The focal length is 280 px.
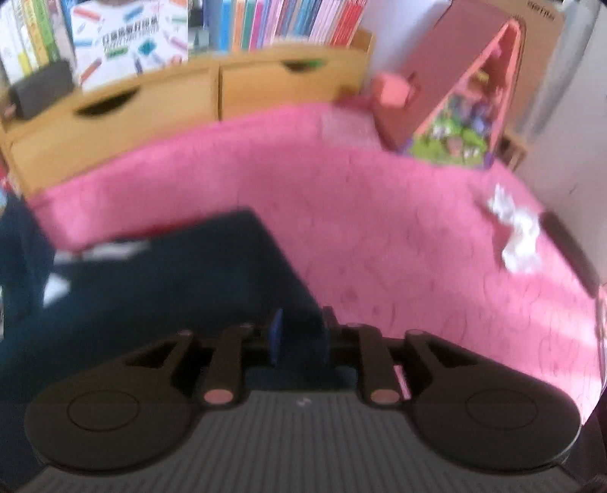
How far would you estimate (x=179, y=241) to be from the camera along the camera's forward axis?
0.18 meters

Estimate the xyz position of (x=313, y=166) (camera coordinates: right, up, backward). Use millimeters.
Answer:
(10, 81, -283)

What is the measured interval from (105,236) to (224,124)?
18.5 centimetres

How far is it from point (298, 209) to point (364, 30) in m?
0.33

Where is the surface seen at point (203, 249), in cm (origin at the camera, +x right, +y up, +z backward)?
(-6.4, -0.3, -17.5)

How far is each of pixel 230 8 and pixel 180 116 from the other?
13.7cm

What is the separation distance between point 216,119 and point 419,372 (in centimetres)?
32.1

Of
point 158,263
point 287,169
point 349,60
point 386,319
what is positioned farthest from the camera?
point 349,60

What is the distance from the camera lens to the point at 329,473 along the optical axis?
3.8 centimetres

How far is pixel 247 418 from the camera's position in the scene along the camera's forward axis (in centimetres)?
5.2

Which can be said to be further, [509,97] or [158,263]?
[509,97]

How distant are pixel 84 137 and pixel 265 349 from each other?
273mm

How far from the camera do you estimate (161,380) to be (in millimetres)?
60

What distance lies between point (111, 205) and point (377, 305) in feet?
0.80

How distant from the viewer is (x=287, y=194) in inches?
9.96

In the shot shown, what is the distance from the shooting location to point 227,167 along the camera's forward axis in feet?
0.86

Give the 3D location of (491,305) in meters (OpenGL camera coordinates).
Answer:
(0.174, -0.055, -0.216)

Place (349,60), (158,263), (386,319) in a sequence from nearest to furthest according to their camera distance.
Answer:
(158,263) < (386,319) < (349,60)

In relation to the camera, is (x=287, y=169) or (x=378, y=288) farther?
(x=287, y=169)

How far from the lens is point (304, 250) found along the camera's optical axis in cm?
22.0

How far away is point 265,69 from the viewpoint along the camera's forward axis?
28.4cm

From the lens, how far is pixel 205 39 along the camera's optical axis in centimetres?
22.6
